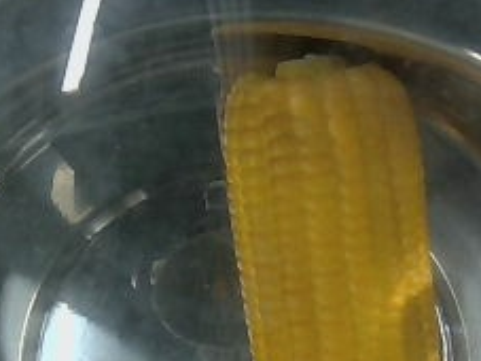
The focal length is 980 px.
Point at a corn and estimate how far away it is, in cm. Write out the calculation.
Location: (333, 270)
Edge pixels: (241, 292), (435, 271)
Apparent size = √((435 - 241)² + (292 - 271)²) = 195 px
Actual size ≈ 4.9 cm
Distance from the camera = focal length × actual size / apparent size = 980 × 4.9 / 195 = 24.6 cm
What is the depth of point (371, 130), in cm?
23.1
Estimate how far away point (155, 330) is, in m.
0.30
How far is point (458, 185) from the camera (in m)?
0.27
